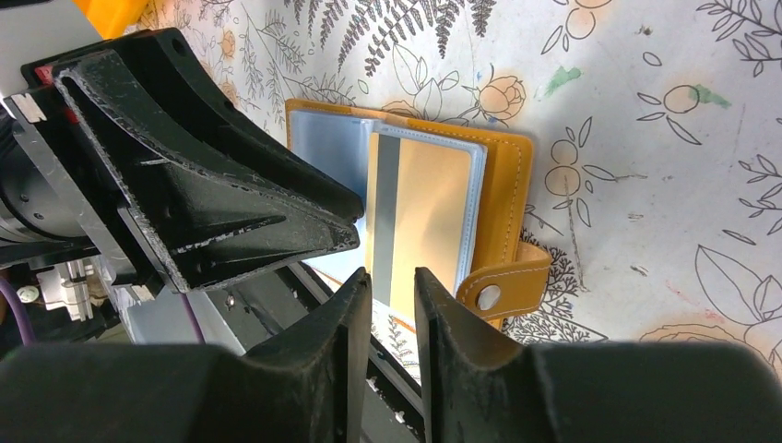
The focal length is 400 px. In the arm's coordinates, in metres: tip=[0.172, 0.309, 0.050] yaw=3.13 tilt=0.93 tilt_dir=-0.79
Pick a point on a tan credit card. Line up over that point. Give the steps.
Tan credit card: pixel (432, 217)
Where the gripper would land: (441, 255)
Gap right in the picture ≈ -0.005 m
Gap up in the picture ≈ 0.016 m
Picture right, in the arm's axes = (cos(yaw), sin(yaw)) = (cos(3.13), sin(3.13)) = (-1.000, 0.012)
Picture up, in the arm's axes = (-sin(yaw), cos(yaw)) = (-0.012, -1.000)
Move = gap right * picture right + gap up * picture up = -0.005 * (-1.000, 0.012) + 0.016 * (-0.012, -1.000) = (0.005, -0.016) m
New position = tip + move = (0.172, 0.309) + (0.005, -0.016) = (0.177, 0.293) m
Length of the move = sqrt(0.005^2 + (-0.016)^2) = 0.017 m
Lined up already (within 0.02 m)? 0.017 < 0.02, so yes
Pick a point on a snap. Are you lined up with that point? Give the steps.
Snap: pixel (489, 297)
Where the gripper would land: (441, 255)
Gap right in the picture ≈ 0.033 m
Gap up in the picture ≈ -0.003 m
Picture right, in the arm's axes = (cos(yaw), sin(yaw)) = (cos(3.13), sin(3.13)) = (-1.000, 0.012)
Picture up, in the arm's axes = (-sin(yaw), cos(yaw)) = (-0.012, -1.000)
Move = gap right * picture right + gap up * picture up = 0.033 * (-1.000, 0.012) + (-0.003) * (-0.012, -1.000) = (-0.033, 0.003) m
New position = tip + move = (0.172, 0.309) + (-0.033, 0.003) = (0.139, 0.312) m
Length of the move = sqrt((-0.033)^2 + 0.003^2) = 0.033 m
Lined up (within 0.02 m)? 0.033 >= 0.02, so no
